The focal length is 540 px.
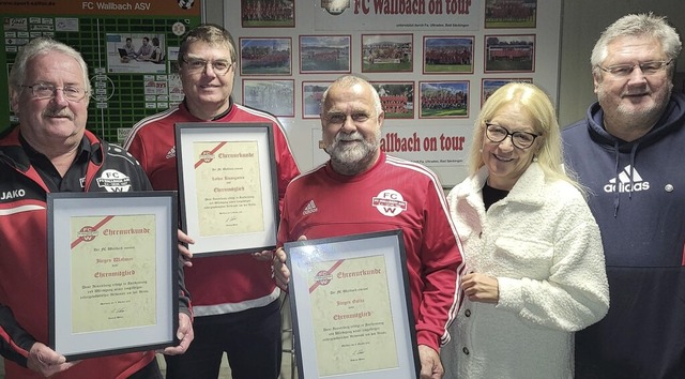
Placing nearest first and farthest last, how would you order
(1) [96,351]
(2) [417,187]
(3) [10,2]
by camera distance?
(1) [96,351], (2) [417,187], (3) [10,2]

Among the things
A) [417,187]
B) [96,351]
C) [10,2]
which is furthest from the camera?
[10,2]

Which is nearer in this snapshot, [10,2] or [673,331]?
[673,331]

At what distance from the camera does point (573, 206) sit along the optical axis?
1.66 m

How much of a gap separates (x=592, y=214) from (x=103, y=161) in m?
1.58

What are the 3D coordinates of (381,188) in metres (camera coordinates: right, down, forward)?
(0.13, 0.00, 1.82)

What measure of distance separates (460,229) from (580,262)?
0.38 meters

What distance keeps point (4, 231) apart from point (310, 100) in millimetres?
2186

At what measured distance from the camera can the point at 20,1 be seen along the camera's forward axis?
3.34 meters

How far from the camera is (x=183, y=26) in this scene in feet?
11.2

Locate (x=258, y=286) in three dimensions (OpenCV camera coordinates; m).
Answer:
(-0.34, 0.39, 2.20)

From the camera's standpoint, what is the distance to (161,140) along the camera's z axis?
2145 millimetres

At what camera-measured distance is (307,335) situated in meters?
1.60

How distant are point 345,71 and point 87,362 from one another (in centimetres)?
235

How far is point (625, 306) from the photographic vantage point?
1.85 metres

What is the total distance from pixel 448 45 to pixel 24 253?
2710 millimetres

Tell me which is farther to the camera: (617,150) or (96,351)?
(617,150)

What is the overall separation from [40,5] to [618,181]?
3352 mm

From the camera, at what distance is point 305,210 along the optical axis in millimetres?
1870

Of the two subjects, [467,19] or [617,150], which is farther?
[467,19]

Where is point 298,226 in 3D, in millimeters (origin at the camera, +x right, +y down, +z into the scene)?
(-153, 127, 1876)

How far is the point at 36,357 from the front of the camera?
58.9 inches

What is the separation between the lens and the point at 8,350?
1.54 meters
